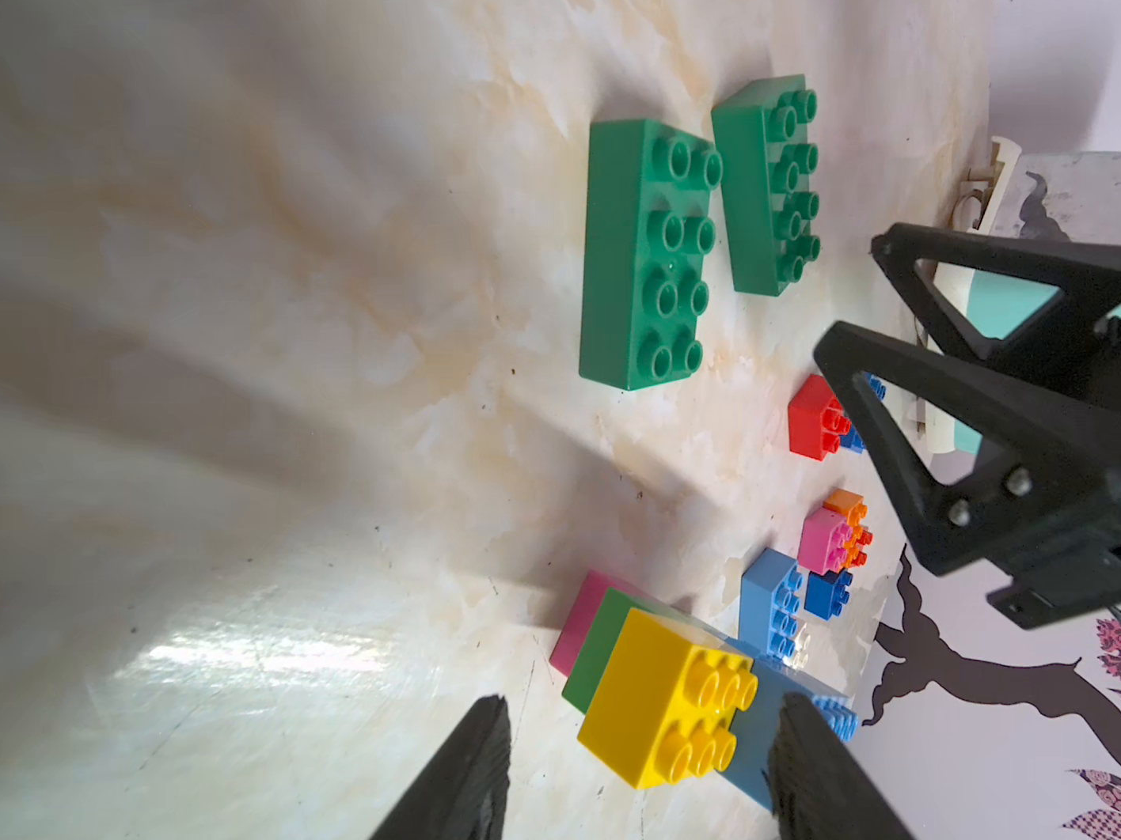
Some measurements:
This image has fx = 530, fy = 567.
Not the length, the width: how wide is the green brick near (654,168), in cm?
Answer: 3 cm
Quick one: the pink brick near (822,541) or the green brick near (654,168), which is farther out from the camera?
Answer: the pink brick
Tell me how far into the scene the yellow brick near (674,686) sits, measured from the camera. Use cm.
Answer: 12 cm
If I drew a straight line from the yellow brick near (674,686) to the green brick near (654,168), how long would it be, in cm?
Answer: 12 cm
